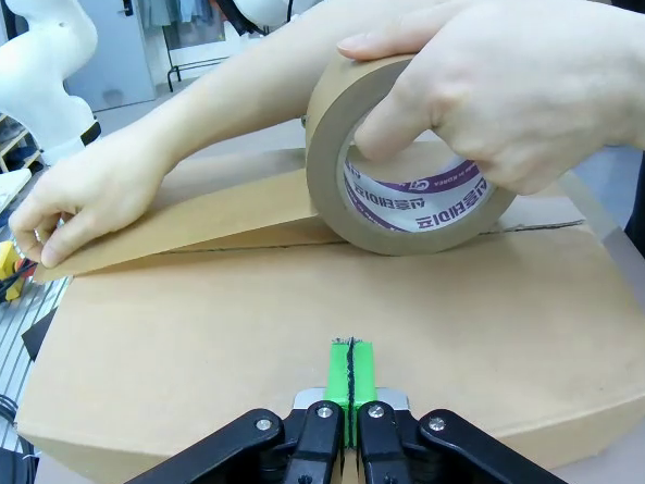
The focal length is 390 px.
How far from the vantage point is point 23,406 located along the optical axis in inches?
5.92

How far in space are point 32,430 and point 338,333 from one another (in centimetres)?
16.4

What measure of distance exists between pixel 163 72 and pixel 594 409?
14.521 feet

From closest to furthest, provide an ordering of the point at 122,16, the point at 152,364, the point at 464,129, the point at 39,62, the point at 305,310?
the point at 464,129, the point at 152,364, the point at 305,310, the point at 39,62, the point at 122,16

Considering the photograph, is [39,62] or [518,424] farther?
[39,62]

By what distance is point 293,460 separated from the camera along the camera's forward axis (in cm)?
8.2

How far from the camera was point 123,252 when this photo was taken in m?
0.231

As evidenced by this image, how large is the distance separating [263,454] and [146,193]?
196 millimetres

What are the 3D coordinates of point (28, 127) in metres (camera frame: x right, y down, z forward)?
(-0.462, -0.184, 0.480)

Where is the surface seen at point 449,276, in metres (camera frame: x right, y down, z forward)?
(0.067, 0.018, 0.200)

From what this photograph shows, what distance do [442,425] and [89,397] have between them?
6.33 inches

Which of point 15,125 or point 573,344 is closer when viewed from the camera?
point 573,344

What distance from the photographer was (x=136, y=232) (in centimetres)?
24.4

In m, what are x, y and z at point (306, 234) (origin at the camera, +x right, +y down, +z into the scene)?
(-0.010, -0.004, 0.231)

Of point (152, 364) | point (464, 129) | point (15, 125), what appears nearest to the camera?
point (464, 129)

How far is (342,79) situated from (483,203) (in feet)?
0.330

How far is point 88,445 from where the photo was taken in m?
0.140

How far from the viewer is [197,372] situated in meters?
0.166

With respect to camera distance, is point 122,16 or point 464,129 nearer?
point 464,129

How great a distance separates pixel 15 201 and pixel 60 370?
0.985 m

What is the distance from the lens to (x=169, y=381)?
15.9 cm

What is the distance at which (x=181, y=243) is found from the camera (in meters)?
0.221

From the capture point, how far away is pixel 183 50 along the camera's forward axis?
3628mm
